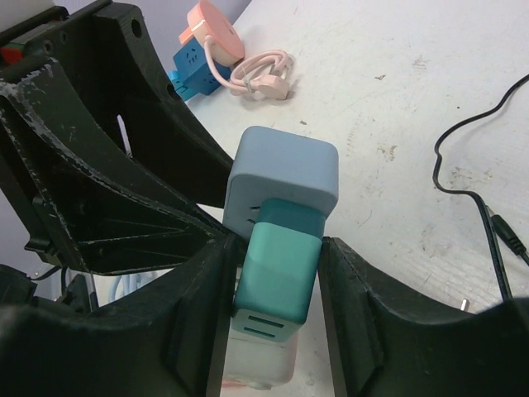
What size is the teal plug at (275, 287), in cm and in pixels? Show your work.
True span ≈ 5.1 cm
Opposite edges: (262, 337), (297, 204)
Apparent span = √((297 − 262)² + (337 − 204)²) = 138 px
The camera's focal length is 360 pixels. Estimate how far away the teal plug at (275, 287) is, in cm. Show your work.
Depth = focal length × true span / apparent span = 360 × 5.1 / 138 = 13.3 cm
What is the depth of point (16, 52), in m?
0.120
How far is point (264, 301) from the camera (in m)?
0.119
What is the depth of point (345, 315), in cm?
8.8
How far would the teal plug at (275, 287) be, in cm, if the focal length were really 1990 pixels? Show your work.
Depth = focal length × true span / apparent span = 1990 × 5.1 / 138 = 73.5 cm
